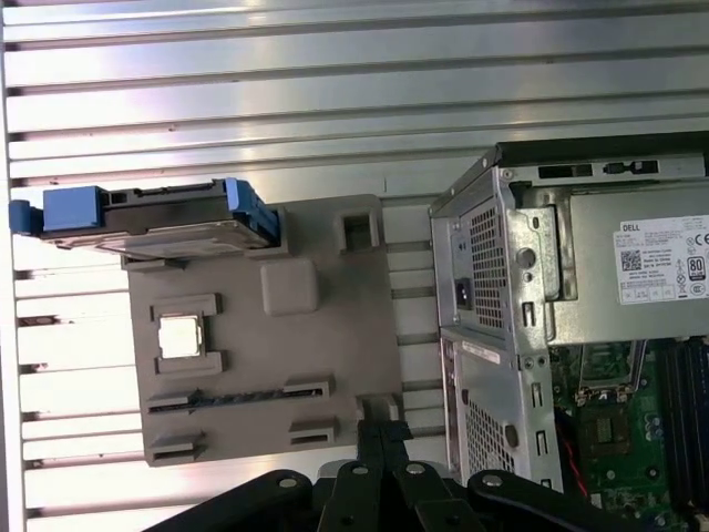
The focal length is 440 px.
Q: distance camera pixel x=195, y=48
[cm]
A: Approx. 38.2 centimetres.
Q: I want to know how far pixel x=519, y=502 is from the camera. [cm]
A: Approx. 9.9 centimetres.
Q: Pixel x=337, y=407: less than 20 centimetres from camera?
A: No.
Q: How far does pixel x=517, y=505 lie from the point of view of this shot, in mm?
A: Approx. 99 millimetres.
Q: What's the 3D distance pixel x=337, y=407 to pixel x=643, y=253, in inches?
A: Approx. 9.8 inches.
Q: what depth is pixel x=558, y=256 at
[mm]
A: Approx. 210 millimetres.
